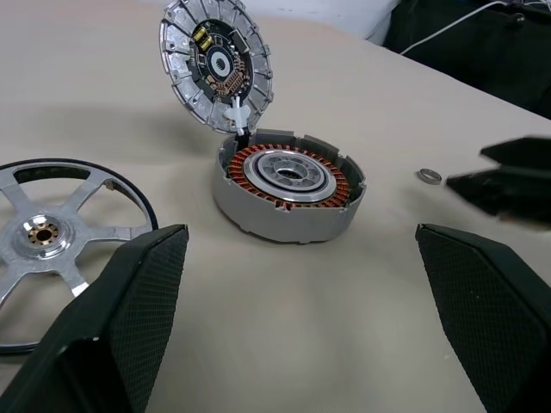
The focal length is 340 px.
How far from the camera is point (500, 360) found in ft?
0.218

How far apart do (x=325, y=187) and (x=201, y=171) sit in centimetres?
8.8

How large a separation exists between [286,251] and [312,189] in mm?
39

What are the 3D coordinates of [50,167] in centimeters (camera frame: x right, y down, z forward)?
(-10.0, -1.7, 14.7)

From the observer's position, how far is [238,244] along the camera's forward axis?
18.4 cm

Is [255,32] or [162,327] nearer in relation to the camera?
[162,327]

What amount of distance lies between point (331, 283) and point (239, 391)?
76mm

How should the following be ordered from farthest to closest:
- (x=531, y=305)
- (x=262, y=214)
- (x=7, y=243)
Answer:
(x=262, y=214) > (x=7, y=243) > (x=531, y=305)

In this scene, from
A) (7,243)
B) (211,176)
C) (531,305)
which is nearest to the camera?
(531,305)

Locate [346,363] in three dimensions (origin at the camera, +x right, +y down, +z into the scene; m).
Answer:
(0.028, 0.065, 0.137)

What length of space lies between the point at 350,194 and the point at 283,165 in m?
0.046

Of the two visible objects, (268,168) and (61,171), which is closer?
(61,171)

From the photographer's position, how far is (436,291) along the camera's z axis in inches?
3.66

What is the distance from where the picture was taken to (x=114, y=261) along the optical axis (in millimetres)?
71

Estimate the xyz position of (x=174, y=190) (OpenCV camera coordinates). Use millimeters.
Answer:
(-64, -10, 210)

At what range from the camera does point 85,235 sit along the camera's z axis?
12.9 cm

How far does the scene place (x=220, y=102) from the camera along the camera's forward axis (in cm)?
21.3

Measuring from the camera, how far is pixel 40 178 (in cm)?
15.2

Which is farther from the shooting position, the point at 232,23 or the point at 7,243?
the point at 232,23

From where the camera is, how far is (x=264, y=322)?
5.71 inches

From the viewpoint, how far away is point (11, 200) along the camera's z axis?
128mm

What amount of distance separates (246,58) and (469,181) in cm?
17.1

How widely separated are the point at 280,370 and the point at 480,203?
0.544 feet
